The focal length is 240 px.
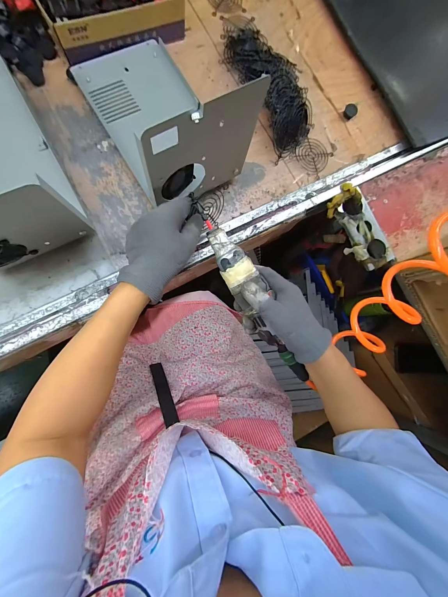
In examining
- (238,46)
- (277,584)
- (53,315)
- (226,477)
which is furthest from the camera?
(238,46)

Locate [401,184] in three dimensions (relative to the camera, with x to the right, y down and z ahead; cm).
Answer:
(33.8, -21.7, 46.6)

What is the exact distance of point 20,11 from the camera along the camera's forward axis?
373 millimetres

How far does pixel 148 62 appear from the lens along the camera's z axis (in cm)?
40.3

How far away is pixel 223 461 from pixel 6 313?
0.355m

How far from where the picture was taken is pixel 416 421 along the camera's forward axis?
688 mm

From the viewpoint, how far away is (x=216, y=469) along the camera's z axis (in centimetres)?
24.1

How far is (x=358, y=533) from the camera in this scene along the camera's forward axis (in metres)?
0.175

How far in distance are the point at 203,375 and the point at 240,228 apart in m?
0.266

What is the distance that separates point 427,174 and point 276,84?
33.9 centimetres

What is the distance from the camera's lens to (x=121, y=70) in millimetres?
398

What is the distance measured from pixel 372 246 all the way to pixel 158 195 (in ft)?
1.359

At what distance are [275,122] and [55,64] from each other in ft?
1.197

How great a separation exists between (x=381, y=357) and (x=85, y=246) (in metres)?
0.762

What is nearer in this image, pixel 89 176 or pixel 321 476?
pixel 321 476

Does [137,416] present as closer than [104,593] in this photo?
No

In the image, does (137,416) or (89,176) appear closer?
(89,176)

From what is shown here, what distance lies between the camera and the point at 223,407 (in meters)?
0.437

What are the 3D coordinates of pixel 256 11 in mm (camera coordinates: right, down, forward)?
(62, -546, 465)

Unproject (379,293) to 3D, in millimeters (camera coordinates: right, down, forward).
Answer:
(439, -15, 691)

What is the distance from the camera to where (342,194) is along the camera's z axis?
1.433 ft

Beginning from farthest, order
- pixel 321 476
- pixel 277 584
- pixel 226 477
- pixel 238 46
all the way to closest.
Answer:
pixel 238 46 → pixel 321 476 → pixel 226 477 → pixel 277 584

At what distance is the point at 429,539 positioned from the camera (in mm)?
160
